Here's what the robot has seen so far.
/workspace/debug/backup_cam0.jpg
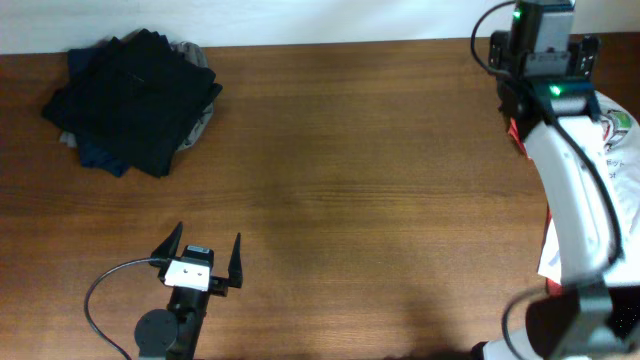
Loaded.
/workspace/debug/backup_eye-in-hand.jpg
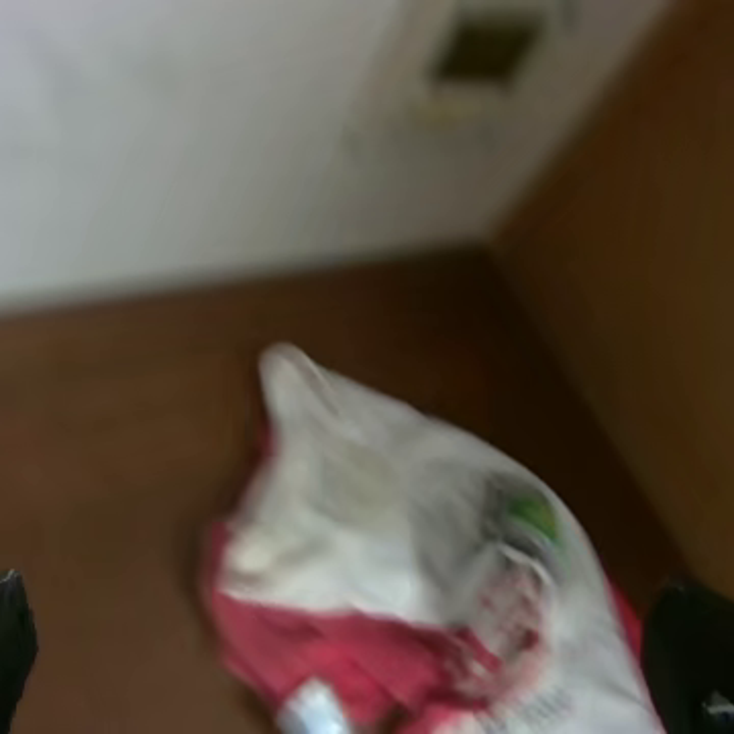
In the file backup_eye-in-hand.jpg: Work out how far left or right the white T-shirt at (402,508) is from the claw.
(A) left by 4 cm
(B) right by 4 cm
B
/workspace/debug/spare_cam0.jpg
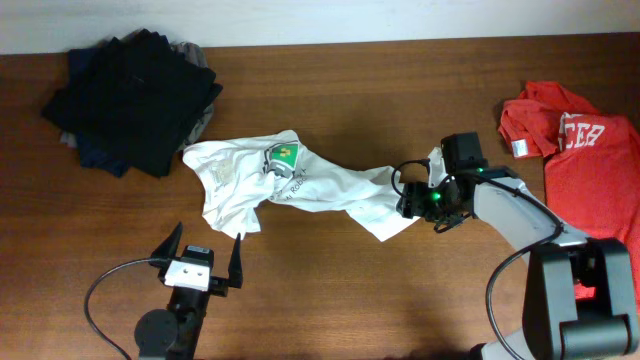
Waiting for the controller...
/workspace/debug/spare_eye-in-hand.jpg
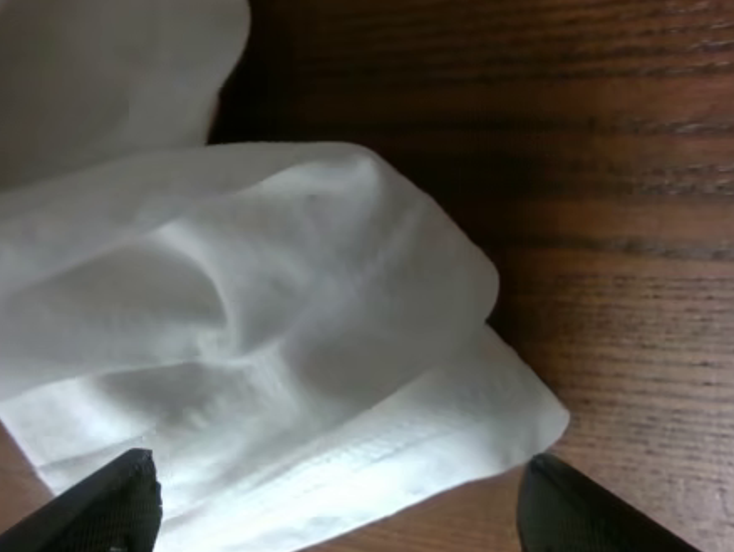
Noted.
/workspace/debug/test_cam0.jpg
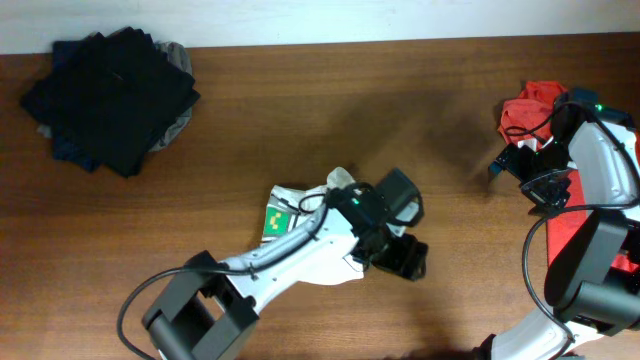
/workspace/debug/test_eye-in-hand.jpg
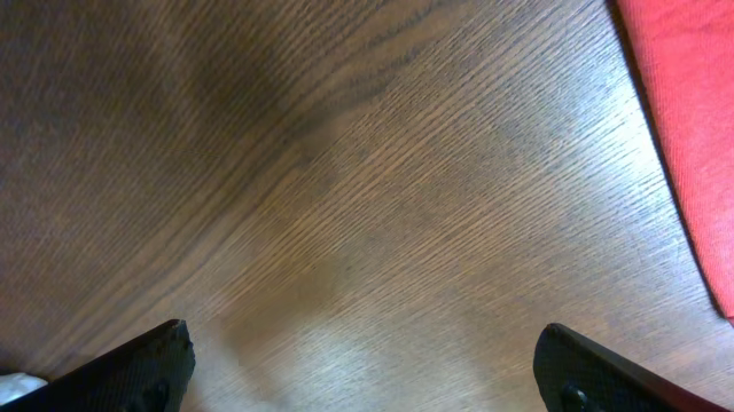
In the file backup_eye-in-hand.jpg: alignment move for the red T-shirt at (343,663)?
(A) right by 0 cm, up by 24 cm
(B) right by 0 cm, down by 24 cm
B
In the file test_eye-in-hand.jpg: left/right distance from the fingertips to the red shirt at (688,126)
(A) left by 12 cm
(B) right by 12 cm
B
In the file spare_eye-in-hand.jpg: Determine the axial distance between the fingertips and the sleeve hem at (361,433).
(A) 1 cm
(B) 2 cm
A
